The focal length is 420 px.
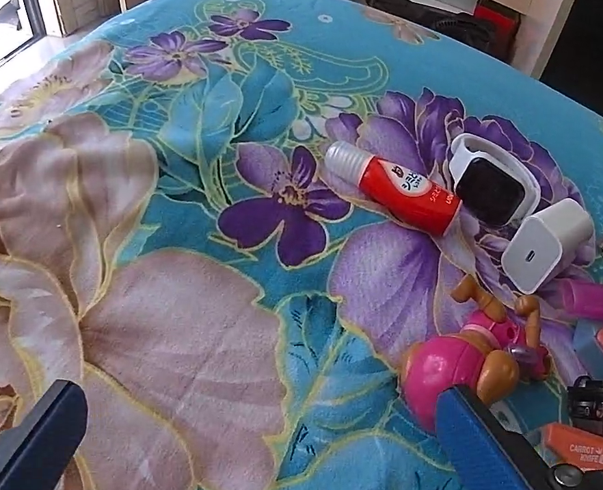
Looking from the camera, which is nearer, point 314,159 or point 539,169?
point 314,159

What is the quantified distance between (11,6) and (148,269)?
178.2 centimetres

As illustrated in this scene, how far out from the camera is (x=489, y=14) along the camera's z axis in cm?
112.4

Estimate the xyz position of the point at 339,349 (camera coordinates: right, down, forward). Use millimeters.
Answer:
(16, 43, 170)

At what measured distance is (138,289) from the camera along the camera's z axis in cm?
17.2

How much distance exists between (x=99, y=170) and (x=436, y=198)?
17.2cm

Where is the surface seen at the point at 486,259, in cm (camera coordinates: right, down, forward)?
(10.1, 0.7, 21.2)

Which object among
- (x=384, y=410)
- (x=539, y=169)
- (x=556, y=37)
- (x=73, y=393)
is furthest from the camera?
(x=556, y=37)

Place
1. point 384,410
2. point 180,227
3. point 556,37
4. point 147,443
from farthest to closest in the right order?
point 556,37, point 180,227, point 384,410, point 147,443

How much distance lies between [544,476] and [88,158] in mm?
228

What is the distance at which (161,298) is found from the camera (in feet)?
0.562

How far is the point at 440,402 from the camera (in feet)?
0.350

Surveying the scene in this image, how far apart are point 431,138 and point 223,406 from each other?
0.670ft

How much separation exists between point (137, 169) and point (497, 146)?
0.215m

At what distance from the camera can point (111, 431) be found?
5.38 inches

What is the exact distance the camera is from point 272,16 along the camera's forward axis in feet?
1.089

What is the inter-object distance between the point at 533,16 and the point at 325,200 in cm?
116.0

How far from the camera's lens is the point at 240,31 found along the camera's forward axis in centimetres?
31.0

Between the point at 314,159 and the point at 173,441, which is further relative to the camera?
the point at 314,159

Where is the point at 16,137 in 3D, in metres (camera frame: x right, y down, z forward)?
(-0.164, -0.065, 0.199)

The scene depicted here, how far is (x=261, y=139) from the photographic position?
0.759 feet

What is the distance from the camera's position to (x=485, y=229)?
8.87 inches

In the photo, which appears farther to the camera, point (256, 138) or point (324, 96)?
point (324, 96)
